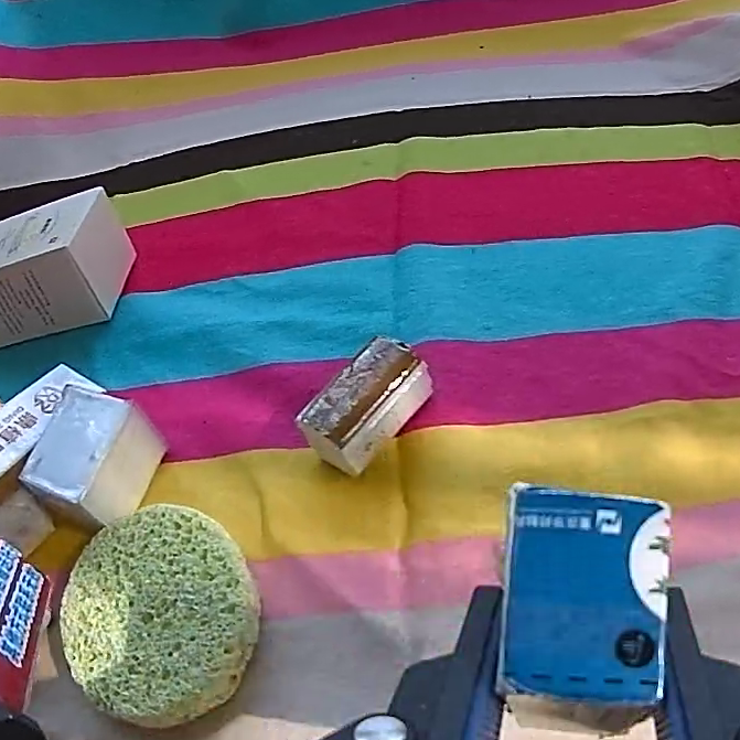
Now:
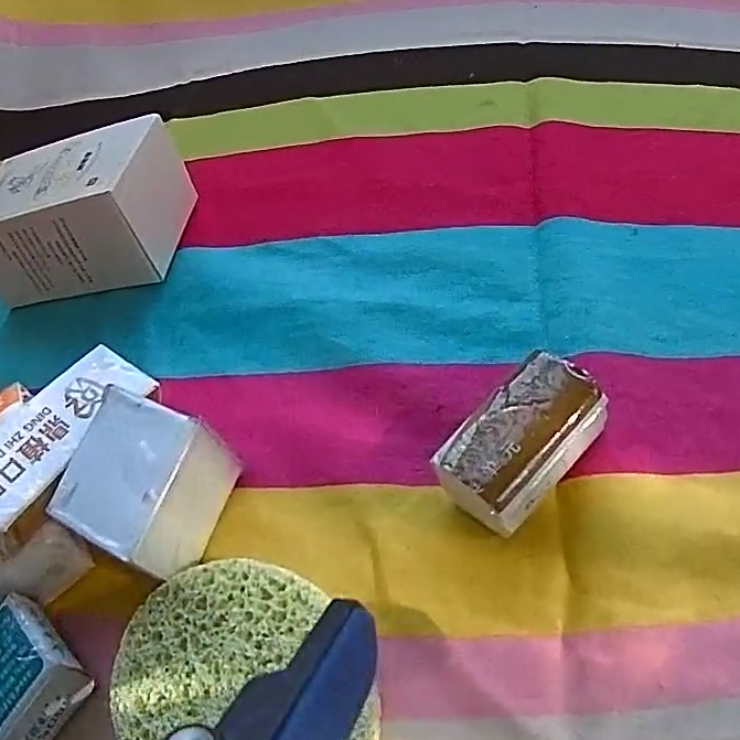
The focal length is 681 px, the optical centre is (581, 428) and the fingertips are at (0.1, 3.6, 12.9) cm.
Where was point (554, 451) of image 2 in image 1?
[383, 405]
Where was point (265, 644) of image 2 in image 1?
[175, 561]
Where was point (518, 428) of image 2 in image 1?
[357, 390]
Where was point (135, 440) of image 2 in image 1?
[85, 421]
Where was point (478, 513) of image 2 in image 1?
[336, 461]
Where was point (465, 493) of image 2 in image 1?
[320, 441]
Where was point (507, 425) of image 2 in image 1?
[349, 388]
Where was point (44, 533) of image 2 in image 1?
[16, 498]
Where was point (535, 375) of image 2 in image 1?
[374, 354]
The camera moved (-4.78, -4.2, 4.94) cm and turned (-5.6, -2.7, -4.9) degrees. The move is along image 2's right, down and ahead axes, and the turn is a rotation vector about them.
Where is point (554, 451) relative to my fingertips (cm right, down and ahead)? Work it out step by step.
In image 1: (383, 405)
Lens distortion: small
Corrected for the turn = (383, 405) rotated by (5.6, 2.7, 4.9) degrees = (421, 323)
Parallax in x = 421 - 554 = -133 px
Pixels from centre = 421 - 581 = -160 px
Depth = (focal length * move right - pixels from centre * move ahead) / parallax = (681 * (-4.78) - (-160) * 4.94) / (-133) = (-3255.18 - (-790.4)) / (-133) = -2464.78 / (-133) = 18.5 cm
Right of the camera = (x - centre x) * depth / focal length = (554 - 581) * 18.5 / 681 = -0.7 cm
Down from the camera = (y - centre y) * depth / focal length = (451 - 428) * 18.5 / 681 = 0.6 cm
Offset = (right, down, depth) - fingertips = (-0.7, 0.6, 18.5) - (0.1, 3.6, 12.9) = (-0.8, -3.0, 5.6) cm
If I closed now, would that point be between the fingertips? no
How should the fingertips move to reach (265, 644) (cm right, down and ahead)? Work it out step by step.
In image 1: (175, 561)
Lens distortion: noticeable, but triangulation still works here
Corrected for the turn = (175, 561) rotated by (5.6, 2.7, 4.9) degrees = (215, 458)
Parallax in y = 458 - 644 = -186 px
Pixels from centre = 458 - 428 = 30 px
Depth = (focal length * move down - pixels from centre * move ahead) / parallax = (681 * (-4.2) - 30 * 4.94) / (-186) = (-2860.2 - 148.2) / (-186) = -3008.4 / (-186) = 16.2 cm
Right of the camera: about -8.5 cm
Down from the camera: about 5.8 cm
Offset = (right, down, depth) - fingertips = (-8.5, 5.8, 16.2) - (0.1, 3.6, 12.9) = (-8.6, 2.2, 3.3) cm
If I closed now, would that point be between the fingertips? no
